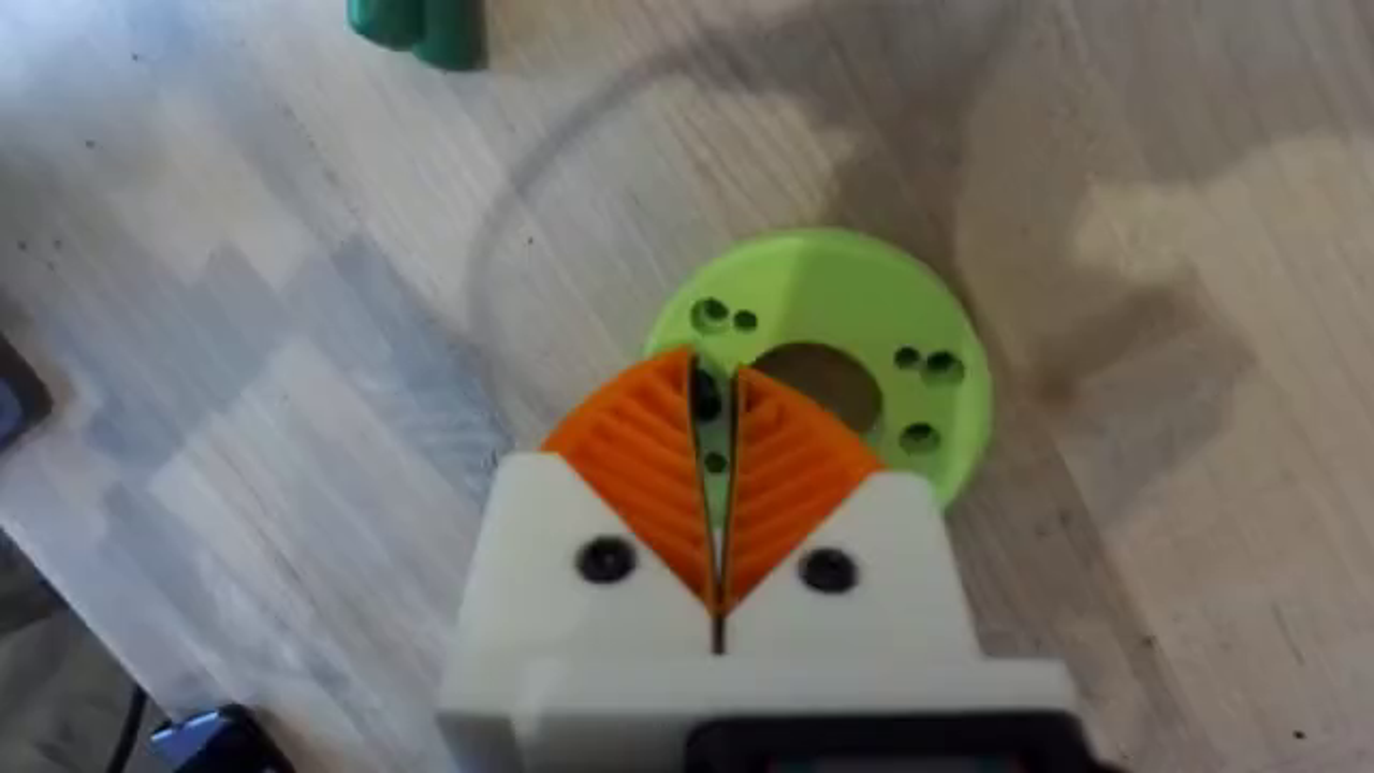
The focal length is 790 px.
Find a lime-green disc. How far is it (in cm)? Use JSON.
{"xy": [827, 368], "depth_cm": 19.9}
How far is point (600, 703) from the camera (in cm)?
10.8
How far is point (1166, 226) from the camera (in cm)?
18.3
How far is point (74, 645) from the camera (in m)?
0.908
